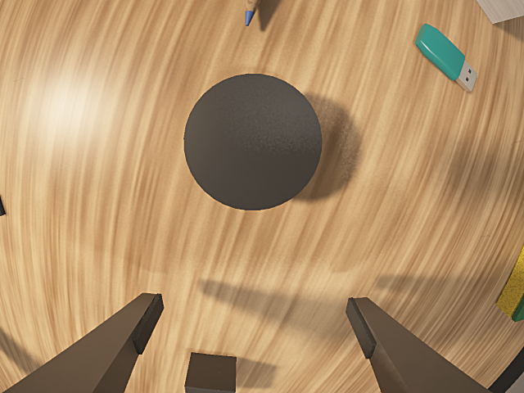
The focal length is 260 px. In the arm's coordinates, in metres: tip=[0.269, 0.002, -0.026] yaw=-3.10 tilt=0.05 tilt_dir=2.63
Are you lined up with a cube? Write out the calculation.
Cube: at (210, 373)
Going straight down, the gripper lands at: (253, 277)
Error right in the image ≈ -0.023 m
Error up in the image ≈ -0.057 m
Image right, in the arm's axes = (cos(yaw), sin(yaw)) = (cos(-3.10), sin(-3.10)) = (-0.999, -0.042)
Image up, in the arm's axes = (-sin(yaw), cos(yaw)) = (0.042, -0.999)
Move = error right * image right + error up * image up = -0.023 * (-0.999, -0.042) + (-0.057) * (0.042, -0.999) = (0.021, 0.058) m
Goal = tip + move = (0.269, 0.002) + (0.021, 0.058) = (0.290, 0.060) m
Length of the move = sqrt(0.021^2 + 0.058^2) = 0.062 m
Lined up (within 0.02 m)? 0.062 >= 0.02, so no
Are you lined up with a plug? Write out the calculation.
Plug: at (445, 56)
Going straight down, the gripper lands at: (253, 277)
Error right in the image ≈ 0.086 m
Error up in the image ≈ 0.110 m
Image right, in the arm's axes = (cos(yaw), sin(yaw)) = (cos(-3.10), sin(-3.10)) = (-0.999, -0.042)
Image up, in the arm's axes = (-sin(yaw), cos(yaw)) = (0.042, -0.999)
Move = error right * image right + error up * image up = 0.086 * (-0.999, -0.042) + 0.110 * (0.042, -0.999) = (-0.081, -0.114) m
Goal = tip + move = (0.269, 0.002) + (-0.081, -0.114) = (0.188, -0.112) m
Length of the move = sqrt((-0.081)^2 + (-0.114)^2) = 0.140 m
Lined up (within 0.02 m)? 0.140 >= 0.02, so no
